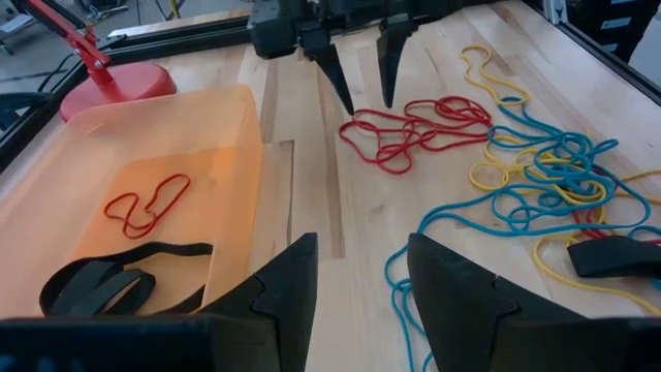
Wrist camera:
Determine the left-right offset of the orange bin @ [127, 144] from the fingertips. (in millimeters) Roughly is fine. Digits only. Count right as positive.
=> -237
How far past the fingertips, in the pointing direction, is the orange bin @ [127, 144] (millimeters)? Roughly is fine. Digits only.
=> 261
